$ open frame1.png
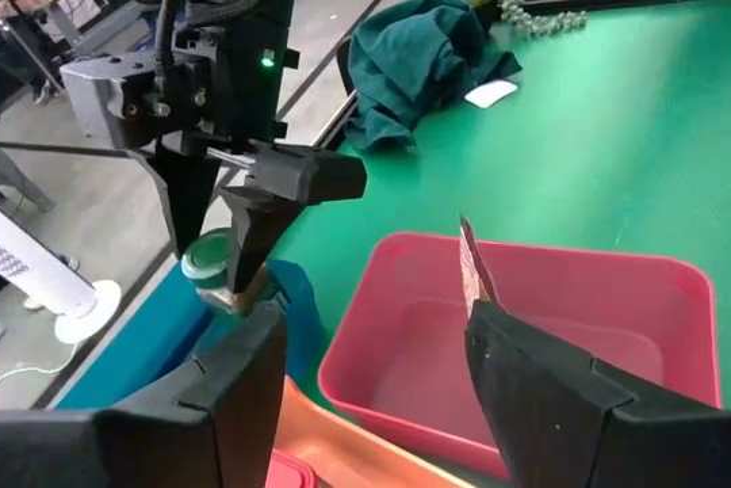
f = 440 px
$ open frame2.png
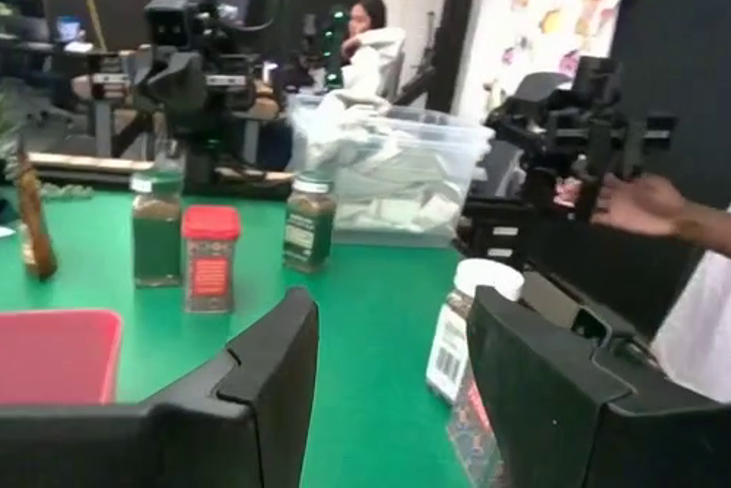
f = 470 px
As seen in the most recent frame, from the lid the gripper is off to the right.
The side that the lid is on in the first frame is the left.
